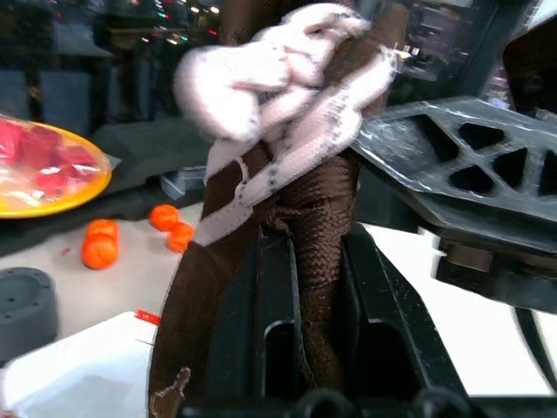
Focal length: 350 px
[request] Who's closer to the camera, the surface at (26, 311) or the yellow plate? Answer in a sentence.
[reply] In the comparison between the surface at (26, 311) and the yellow plate, the closer to the camera is the surface at (26, 311).
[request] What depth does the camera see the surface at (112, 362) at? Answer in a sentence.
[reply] Along the camera's viewing axis, the surface at (112, 362) is 291 mm out.
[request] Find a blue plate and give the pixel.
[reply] The camera can't see the blue plate from here.
